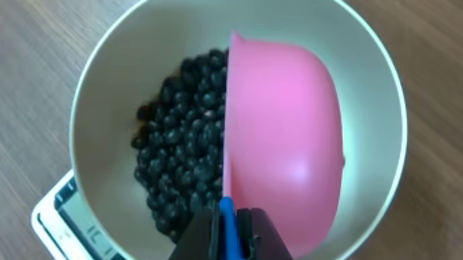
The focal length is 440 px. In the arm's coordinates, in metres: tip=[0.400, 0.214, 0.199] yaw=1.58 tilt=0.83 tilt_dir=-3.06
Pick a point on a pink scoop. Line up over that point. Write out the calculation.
Pink scoop: pixel (283, 169)
Where the gripper would land: (256, 244)
Error right in the picture ≈ 0.012 m
Error up in the picture ≈ 0.017 m
Picture right, in the arm's axes = (cos(yaw), sin(yaw)) = (cos(1.58), sin(1.58)) = (-0.009, 1.000)
Picture up, in the arm's axes = (-sin(yaw), cos(yaw)) = (-1.000, -0.009)
Move = error right × picture right + error up × picture up = 0.012 × (-0.009, 1.000) + 0.017 × (-1.000, -0.009) = (-0.017, 0.012) m
Goal = tip + move = (0.400, 0.214) + (-0.017, 0.012) = (0.383, 0.226) m
Length of the move = √((-0.017)² + 0.012²) = 0.021 m
Lined up before the move (within 0.02 m)? 0.021 ≥ 0.02, so no
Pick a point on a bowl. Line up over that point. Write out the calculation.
Bowl: pixel (258, 3)
Where the gripper would land: (256, 244)
Error right in the picture ≈ 0.005 m
Error up in the picture ≈ 0.135 m
Picture right, in the arm's axes = (cos(yaw), sin(yaw)) = (cos(1.58), sin(1.58)) = (-0.009, 1.000)
Picture up, in the arm's axes = (-sin(yaw), cos(yaw)) = (-1.000, -0.009)
Move = error right × picture right + error up × picture up = 0.005 × (-0.009, 1.000) + 0.135 × (-1.000, -0.009) = (-0.135, 0.004) m
Goal = tip + move = (0.400, 0.214) + (-0.135, 0.004) = (0.265, 0.218) m
Length of the move = √((-0.135)² + 0.004²) = 0.135 m
Lined up before the move (within 0.02 m)? 0.135 ≥ 0.02, so no
